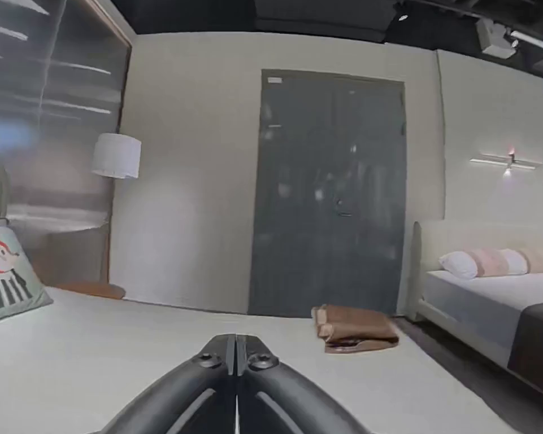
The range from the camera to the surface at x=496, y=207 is 2.95 metres.
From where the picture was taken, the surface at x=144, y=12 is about 2.86 metres away.
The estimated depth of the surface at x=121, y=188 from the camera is 2.85 metres.
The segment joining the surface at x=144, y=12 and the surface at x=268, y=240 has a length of 2.80 metres.
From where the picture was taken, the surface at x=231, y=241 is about 2.90 metres away.
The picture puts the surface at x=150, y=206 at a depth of 2.86 metres.
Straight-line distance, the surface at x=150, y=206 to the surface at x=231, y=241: 0.84 metres.
